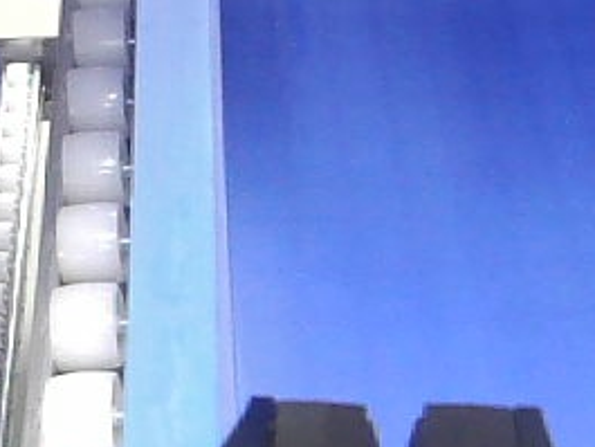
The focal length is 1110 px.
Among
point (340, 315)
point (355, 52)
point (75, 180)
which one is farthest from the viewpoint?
point (355, 52)

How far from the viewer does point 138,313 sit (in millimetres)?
183

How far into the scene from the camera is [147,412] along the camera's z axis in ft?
0.565

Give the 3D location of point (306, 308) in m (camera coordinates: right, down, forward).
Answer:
(0.003, 0.029, 0.370)

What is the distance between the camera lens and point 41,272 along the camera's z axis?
38.5cm

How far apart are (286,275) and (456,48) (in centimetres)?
13.2

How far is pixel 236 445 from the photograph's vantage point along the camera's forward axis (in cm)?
10.5

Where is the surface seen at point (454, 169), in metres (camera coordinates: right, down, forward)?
(0.059, -0.020, 0.409)

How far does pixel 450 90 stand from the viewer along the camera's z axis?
1.423 feet

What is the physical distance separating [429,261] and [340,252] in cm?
3.1

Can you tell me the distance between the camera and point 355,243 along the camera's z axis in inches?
15.25

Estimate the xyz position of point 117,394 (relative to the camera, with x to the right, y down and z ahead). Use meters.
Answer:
(-0.058, 0.056, 0.363)

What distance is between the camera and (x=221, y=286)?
203mm

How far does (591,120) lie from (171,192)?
269 millimetres

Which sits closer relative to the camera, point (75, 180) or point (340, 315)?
point (340, 315)

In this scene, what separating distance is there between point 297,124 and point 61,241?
0.319ft

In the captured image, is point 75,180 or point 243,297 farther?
point 75,180

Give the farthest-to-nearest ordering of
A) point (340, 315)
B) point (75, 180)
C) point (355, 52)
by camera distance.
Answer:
point (355, 52) > point (75, 180) > point (340, 315)

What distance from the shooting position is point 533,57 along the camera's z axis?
1.461 ft

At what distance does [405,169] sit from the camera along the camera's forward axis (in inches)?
16.09

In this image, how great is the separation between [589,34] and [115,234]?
210 mm

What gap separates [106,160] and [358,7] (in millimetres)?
123
